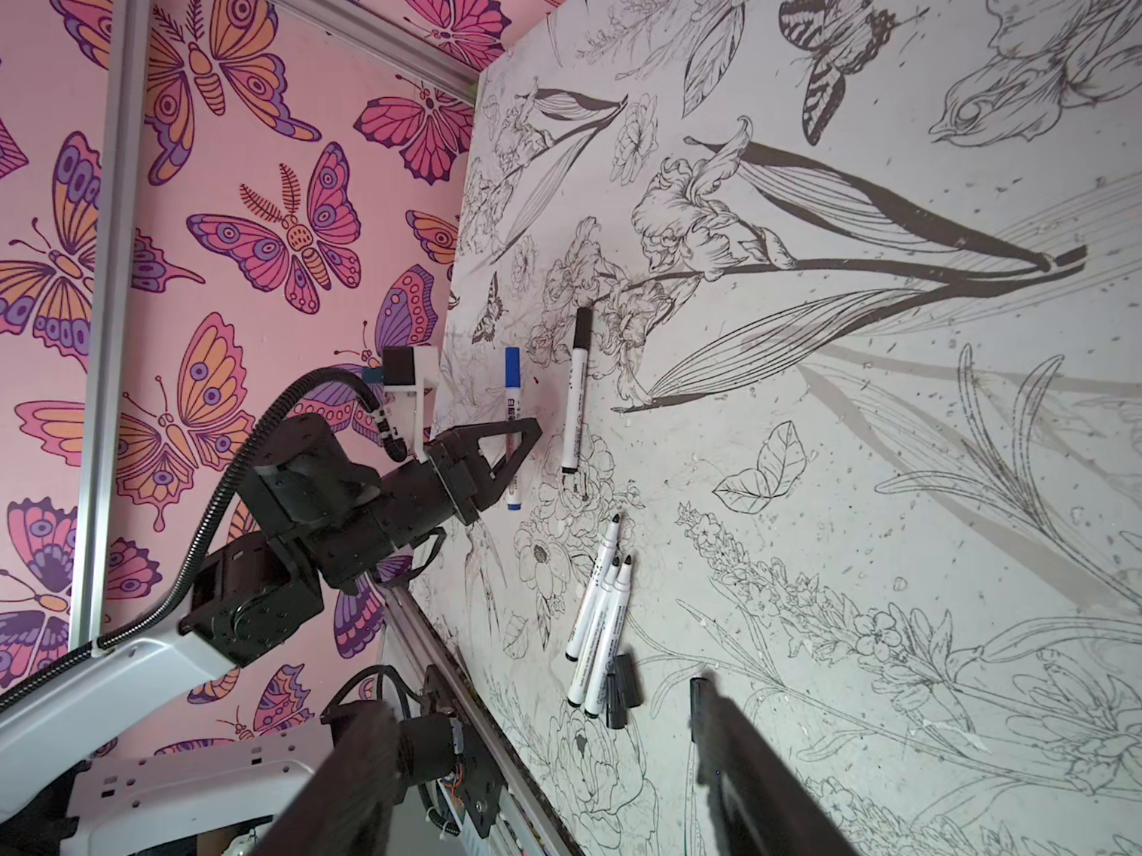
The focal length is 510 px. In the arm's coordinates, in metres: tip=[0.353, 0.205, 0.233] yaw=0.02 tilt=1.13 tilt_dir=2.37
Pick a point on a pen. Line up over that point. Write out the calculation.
Pen: pixel (586, 312)
Going straight down, the gripper lands at: (972, 633)
Gap right in the image ≈ -0.232 m
Gap up in the image ≈ 0.231 m
Image right, in the arm's axes = (cos(yaw), sin(yaw)) = (cos(0.02), sin(0.02)) = (1.000, 0.020)
Image up, in the arm's axes = (-sin(yaw), cos(yaw)) = (-0.020, 1.000)
Move = gap right × image right + gap up × image up = -0.232 × (1.000, 0.020) + 0.231 × (-0.020, 1.000) = (-0.237, 0.226) m
New position = tip + move = (0.353, 0.205) + (-0.237, 0.226) = (0.116, 0.431) m
Length of the move = √((-0.237)² + 0.226²) = 0.327 m
Lined up before moving (within 0.02 m)? 0.327 ≥ 0.02, so no
